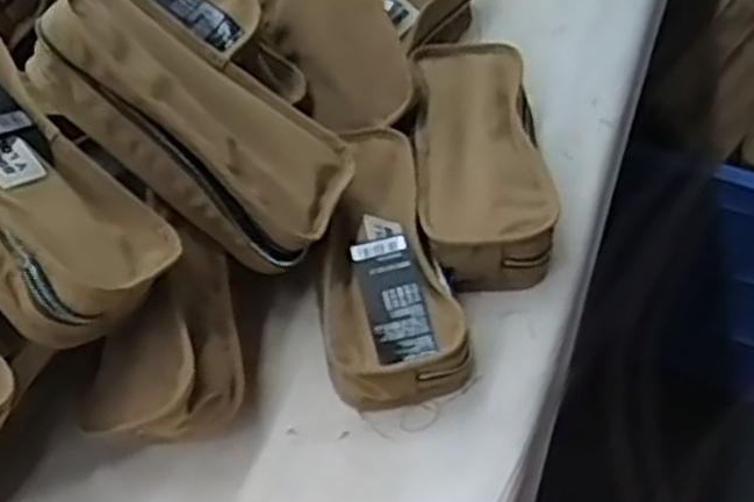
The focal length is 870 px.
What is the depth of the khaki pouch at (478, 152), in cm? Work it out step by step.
Edges: (479, 44), (494, 291)
True size ~ 17.1 cm
Size in the image = sqrt((494 - 479)**2 + (291 - 44)**2) = 247 px
Distance from the camera = focal length * true size / size in the image = 870 * 17.1 / 247 = 60.2 cm
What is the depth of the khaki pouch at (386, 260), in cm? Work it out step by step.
Edges: (356, 132), (410, 405)
True size ~ 17.9 cm
Size in the image = sqrt((410 - 356)**2 + (405 - 132)**2) = 278 px
Distance from the camera = focal length * true size / size in the image = 870 * 17.9 / 278 = 56.0 cm
